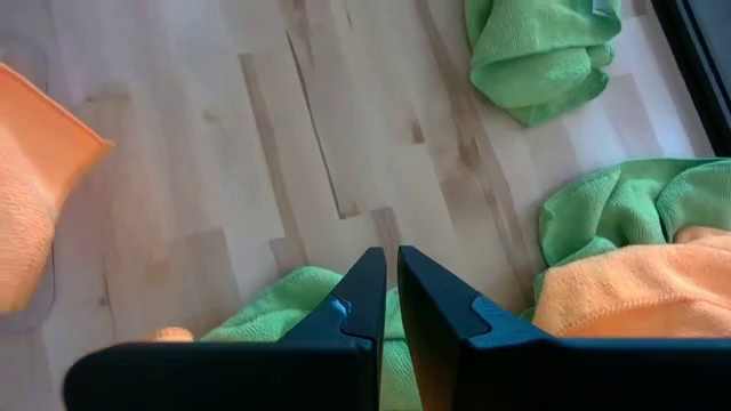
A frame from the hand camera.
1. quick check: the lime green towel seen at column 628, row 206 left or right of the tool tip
right
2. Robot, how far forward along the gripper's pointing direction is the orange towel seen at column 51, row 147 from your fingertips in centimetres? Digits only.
13.0
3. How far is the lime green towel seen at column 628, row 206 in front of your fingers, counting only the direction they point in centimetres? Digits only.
18.9
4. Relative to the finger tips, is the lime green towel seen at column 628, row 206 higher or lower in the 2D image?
higher
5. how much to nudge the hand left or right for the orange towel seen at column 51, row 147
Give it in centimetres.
left 20.5
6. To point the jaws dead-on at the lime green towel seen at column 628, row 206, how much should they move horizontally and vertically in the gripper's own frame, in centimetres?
right 21.0, then down 5.3
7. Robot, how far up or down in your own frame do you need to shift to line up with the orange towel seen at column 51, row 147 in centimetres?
up 0.8
